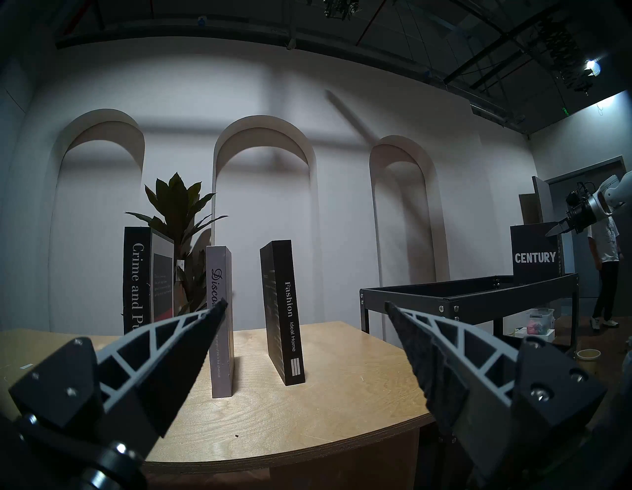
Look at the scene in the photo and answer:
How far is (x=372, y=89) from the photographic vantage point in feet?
7.283

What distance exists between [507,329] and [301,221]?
2790 millimetres

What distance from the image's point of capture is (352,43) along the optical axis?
3.624 metres

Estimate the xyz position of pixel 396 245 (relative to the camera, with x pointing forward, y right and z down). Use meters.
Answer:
(2.271, 0.832, 0.018)

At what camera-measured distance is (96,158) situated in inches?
62.84

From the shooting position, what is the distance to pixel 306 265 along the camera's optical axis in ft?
6.491

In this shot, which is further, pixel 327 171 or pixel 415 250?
pixel 415 250

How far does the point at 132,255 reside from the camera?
0.330 m

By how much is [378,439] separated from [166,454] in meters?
0.245

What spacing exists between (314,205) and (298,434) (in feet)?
5.926

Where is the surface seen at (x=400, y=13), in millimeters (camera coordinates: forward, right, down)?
(3079, 1440, -3623)

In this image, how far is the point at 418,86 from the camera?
2427 mm

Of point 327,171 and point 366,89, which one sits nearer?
point 327,171

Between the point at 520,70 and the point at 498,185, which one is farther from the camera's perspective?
the point at 520,70

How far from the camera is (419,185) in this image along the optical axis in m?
2.454

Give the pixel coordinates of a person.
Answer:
[605,260]

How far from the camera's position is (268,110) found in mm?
1872

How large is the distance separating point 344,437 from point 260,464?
98 millimetres
